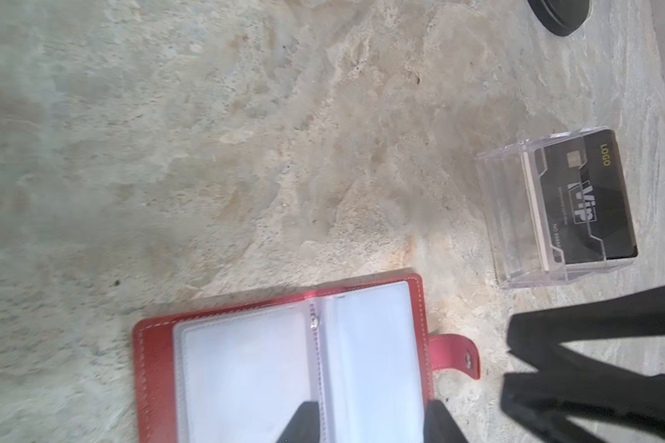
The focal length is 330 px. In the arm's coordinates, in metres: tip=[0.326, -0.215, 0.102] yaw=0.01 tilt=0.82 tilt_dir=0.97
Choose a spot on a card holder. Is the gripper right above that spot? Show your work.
Card holder: at (242, 373)
Where the gripper would land: (276, 359)
Error right in the picture ≈ -0.016 m
Error up in the picture ≈ -0.005 m
Picture right, in the arm's axes = (cos(yaw), sin(yaw)) = (cos(0.01), sin(0.01)) = (1.000, 0.010)
Picture up, in the arm's axes = (-sin(yaw), cos(yaw)) = (-0.010, 1.000)
Move = error right × picture right + error up × picture up = -0.016 × (1.000, 0.010) + (-0.005) × (-0.010, 1.000) = (-0.016, -0.005) m
Target = tip + move = (0.326, -0.215) + (-0.016, -0.005) = (0.310, -0.220) m
Distance to move = √((-0.016)² + (-0.005)²) = 0.017 m
Lined up (within 0.02 m)? 0.017 < 0.02, so yes
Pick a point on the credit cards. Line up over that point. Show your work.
Credit cards: at (583, 198)
Where the gripper would land: (276, 359)
Error right in the picture ≈ 0.218 m
Error up in the picture ≈ 0.096 m
Picture right, in the arm's axes = (cos(yaw), sin(yaw)) = (cos(0.01), sin(0.01)) = (1.000, 0.010)
Picture up, in the arm's axes = (-sin(yaw), cos(yaw)) = (-0.010, 1.000)
Move = error right × picture right + error up × picture up = 0.218 × (1.000, 0.010) + 0.096 × (-0.010, 1.000) = (0.217, 0.098) m
Target = tip + move = (0.326, -0.215) + (0.217, 0.098) = (0.543, -0.117) m
Distance to move = √(0.217² + 0.098²) = 0.238 m
Lined up already (within 0.02 m)? 0.238 ≥ 0.02, so no
